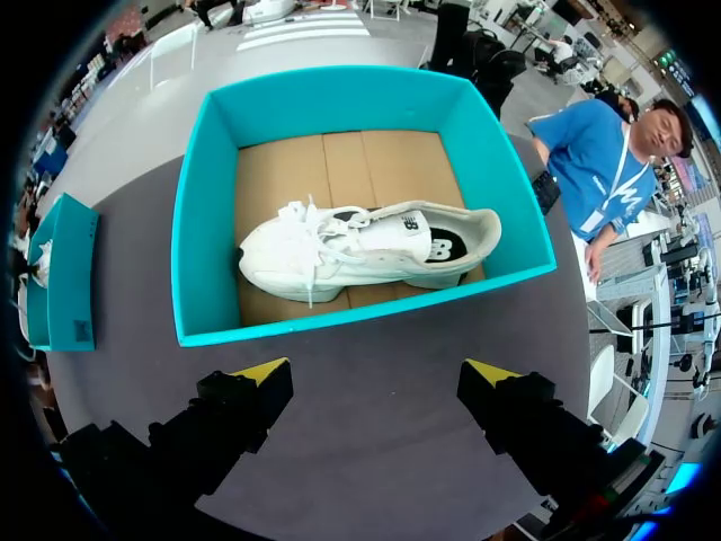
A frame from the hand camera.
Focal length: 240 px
I'm trying to figure out how much farther back the spot at pixel 526,263 is than the white sneaker seen at 361,254. Any idea? [centimeters] A rough figure will do.
about 4 centimetres
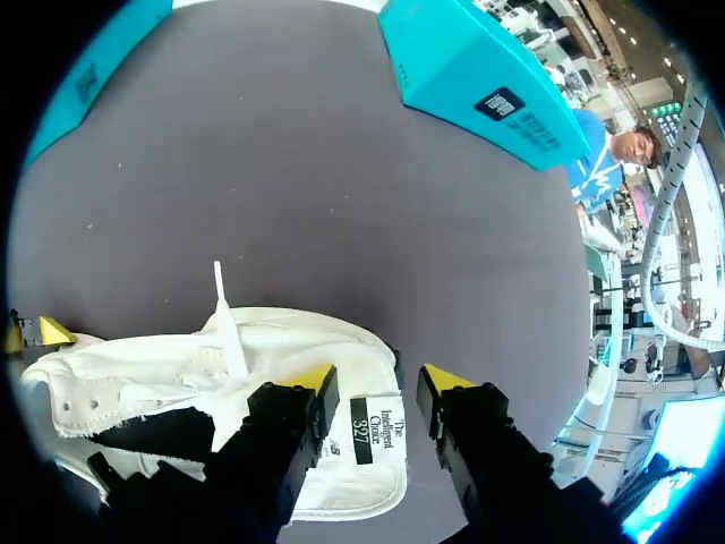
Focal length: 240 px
I'm trying to figure out how much farther back the spot at pixel 365,111 is than the spot at pixel 287,333. Any idea? [centimeters] A rough figure will do.
about 9 centimetres
